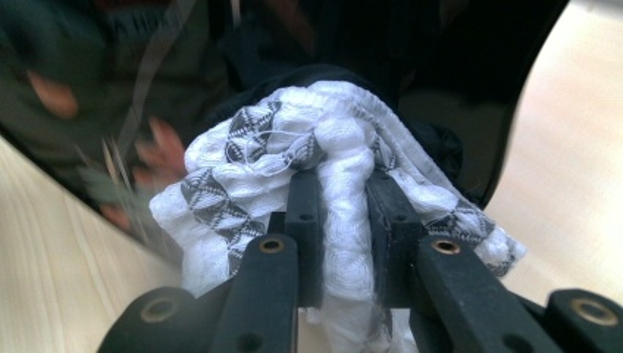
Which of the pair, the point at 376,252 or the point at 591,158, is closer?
the point at 376,252

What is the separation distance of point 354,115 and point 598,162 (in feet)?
0.690

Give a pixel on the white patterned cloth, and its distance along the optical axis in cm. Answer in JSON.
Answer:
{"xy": [323, 169], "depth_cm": 9.5}

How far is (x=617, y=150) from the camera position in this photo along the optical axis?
21.6 cm

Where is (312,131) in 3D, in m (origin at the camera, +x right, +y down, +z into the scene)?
(0.000, -0.013, 0.095)

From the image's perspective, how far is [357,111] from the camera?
10.1cm

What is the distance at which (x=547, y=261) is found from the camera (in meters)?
0.172

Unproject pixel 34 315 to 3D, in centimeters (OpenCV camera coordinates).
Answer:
(-15.1, 7.6, 17.3)

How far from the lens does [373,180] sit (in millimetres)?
93

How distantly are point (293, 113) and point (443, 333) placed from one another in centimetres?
6.8

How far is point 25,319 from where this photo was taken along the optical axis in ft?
0.564

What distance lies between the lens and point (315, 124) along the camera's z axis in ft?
0.315

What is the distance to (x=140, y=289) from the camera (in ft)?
0.586

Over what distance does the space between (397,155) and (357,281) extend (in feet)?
0.153

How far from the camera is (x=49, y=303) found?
0.579ft

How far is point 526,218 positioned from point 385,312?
15.3cm

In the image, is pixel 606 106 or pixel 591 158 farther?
pixel 606 106

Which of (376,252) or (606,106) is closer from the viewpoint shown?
(376,252)
